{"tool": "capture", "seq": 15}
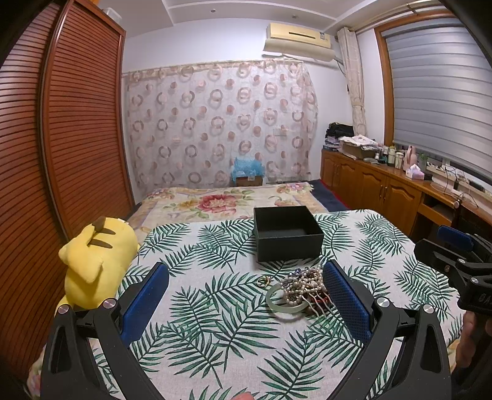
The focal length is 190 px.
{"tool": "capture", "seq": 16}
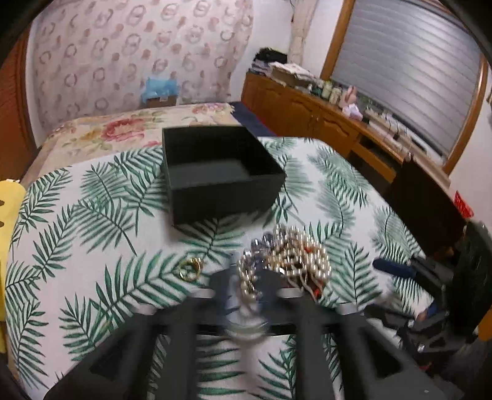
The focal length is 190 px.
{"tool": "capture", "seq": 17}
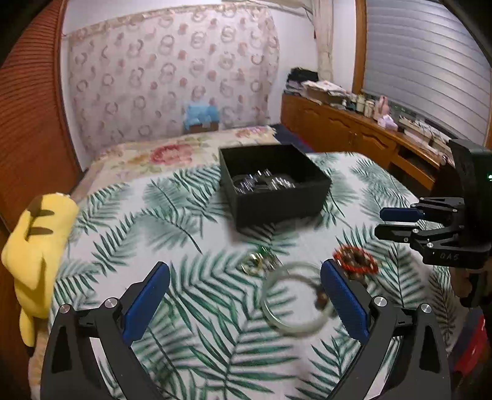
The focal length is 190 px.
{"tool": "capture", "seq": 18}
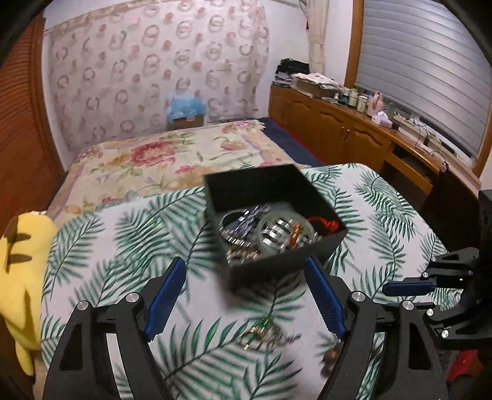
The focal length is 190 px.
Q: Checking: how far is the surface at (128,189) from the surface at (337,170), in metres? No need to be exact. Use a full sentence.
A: A straight line from the surface at (128,189) to the surface at (337,170) would be 0.8 meters long.
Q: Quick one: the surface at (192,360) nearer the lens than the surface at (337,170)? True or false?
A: true
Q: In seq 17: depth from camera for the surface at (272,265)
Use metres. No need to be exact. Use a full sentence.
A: Along the camera's viewing axis, the surface at (272,265) is 0.2 meters out.
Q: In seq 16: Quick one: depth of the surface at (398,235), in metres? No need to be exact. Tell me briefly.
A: The depth of the surface at (398,235) is 0.3 meters.
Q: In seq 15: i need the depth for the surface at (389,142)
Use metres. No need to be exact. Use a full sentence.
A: The camera sees the surface at (389,142) at a depth of 1.6 meters.
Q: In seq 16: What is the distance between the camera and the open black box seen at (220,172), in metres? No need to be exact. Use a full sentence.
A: The open black box seen at (220,172) appears at a camera distance of 0.3 meters.
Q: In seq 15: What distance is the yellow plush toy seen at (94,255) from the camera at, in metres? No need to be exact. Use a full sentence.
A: Relative to the camera, the yellow plush toy seen at (94,255) sits at a depth of 0.4 meters.
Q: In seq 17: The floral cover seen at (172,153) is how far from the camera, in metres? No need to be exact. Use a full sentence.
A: The camera's distance to the floral cover seen at (172,153) comes out to 1.1 meters.
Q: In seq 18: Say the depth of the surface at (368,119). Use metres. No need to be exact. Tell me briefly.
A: The camera depth at the surface at (368,119) is 1.2 meters.
